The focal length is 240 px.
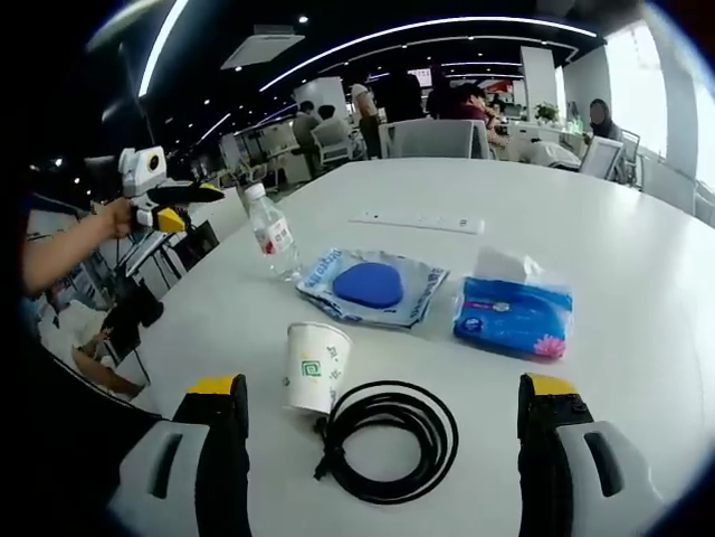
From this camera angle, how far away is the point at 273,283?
423 millimetres

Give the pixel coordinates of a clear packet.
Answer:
(372, 286)

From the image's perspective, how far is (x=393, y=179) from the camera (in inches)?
30.26

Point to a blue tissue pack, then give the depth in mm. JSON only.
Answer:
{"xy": [514, 308], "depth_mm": 231}

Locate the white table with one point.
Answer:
(625, 236)

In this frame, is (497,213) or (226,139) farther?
(226,139)

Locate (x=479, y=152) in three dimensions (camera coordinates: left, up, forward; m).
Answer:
(-0.535, 0.619, 1.023)

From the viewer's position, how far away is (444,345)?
0.26 meters

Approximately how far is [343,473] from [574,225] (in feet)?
1.93

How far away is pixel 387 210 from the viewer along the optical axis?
563 millimetres

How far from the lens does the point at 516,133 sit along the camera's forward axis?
214.1 centimetres

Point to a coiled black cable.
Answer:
[389, 439]

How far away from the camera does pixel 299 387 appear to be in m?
0.19

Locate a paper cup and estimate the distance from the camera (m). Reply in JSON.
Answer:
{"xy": [315, 364], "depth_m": 0.202}

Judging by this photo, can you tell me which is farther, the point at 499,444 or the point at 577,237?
the point at 577,237

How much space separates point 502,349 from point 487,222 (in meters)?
0.30

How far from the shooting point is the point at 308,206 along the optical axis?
2.373 feet

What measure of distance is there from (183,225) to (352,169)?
0.92 m

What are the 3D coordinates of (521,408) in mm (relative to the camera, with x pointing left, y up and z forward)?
(-67, -63, 81)

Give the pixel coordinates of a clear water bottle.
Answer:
(272, 233)

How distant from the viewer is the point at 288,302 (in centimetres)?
37.0

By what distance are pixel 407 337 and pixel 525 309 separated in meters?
0.14

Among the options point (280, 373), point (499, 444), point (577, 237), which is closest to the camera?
point (499, 444)
